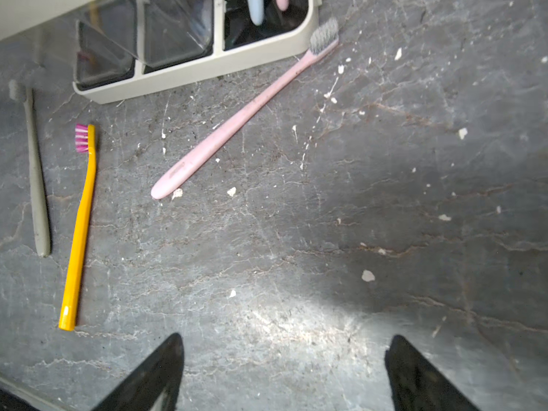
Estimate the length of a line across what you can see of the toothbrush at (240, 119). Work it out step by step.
Real size ≈ 18.3 cm
Edge pixels: (157, 199), (338, 26)
Size in pixels = √((338 - 157)² + (199 - 26)²) = 250 px
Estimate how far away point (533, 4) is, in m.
0.141
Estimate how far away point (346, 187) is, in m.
0.166
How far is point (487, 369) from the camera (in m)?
0.136
